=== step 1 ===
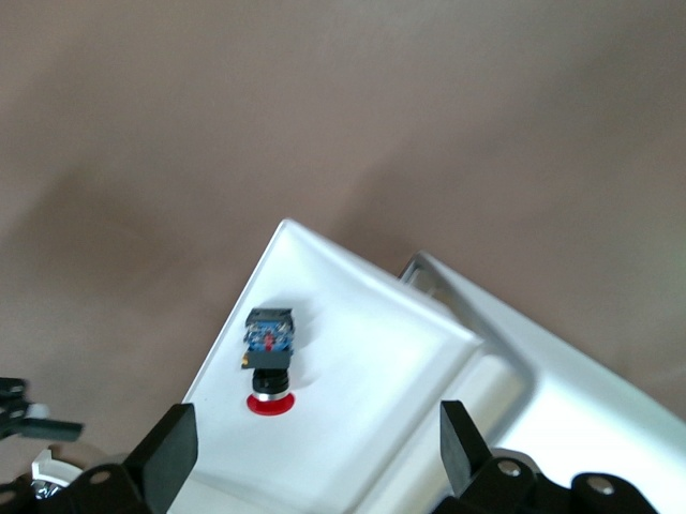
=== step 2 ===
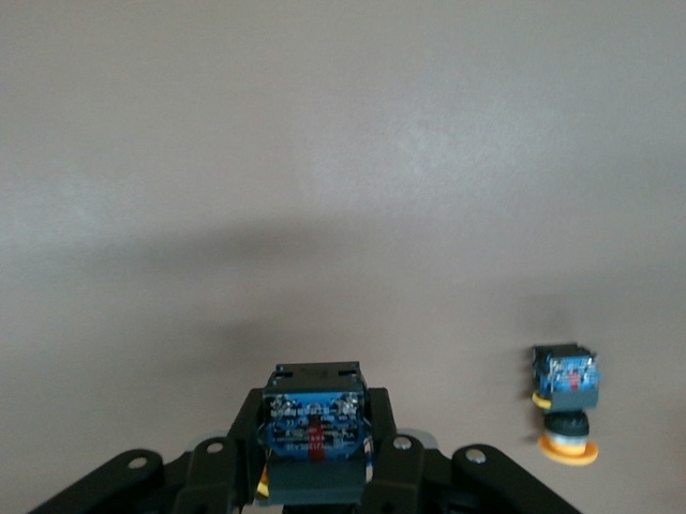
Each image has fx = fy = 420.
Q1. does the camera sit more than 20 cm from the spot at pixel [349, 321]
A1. Yes.

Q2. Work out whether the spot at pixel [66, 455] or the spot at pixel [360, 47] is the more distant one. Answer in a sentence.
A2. The spot at pixel [66, 455] lies farther out.

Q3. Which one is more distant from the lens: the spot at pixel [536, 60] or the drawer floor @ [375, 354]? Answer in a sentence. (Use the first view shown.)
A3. The spot at pixel [536, 60] lies farther out.

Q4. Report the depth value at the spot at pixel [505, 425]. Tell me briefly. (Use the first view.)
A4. 23.7 cm.

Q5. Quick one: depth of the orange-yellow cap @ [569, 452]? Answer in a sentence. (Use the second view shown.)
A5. The orange-yellow cap @ [569, 452] sits about 28.5 cm away.

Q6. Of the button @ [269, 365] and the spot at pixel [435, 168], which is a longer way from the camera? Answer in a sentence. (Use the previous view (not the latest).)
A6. It would be the spot at pixel [435, 168].

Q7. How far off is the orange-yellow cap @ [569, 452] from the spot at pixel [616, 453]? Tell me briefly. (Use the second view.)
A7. Roughly 6.2 cm.

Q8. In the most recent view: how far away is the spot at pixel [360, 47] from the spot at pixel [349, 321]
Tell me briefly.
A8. ~18.8 cm

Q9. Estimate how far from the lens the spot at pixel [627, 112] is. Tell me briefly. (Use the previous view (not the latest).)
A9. About 44.9 cm from the camera.

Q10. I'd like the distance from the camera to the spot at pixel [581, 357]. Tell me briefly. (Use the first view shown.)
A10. 48.3 cm.

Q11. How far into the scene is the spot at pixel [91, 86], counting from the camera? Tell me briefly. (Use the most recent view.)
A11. 27.9 cm from the camera.

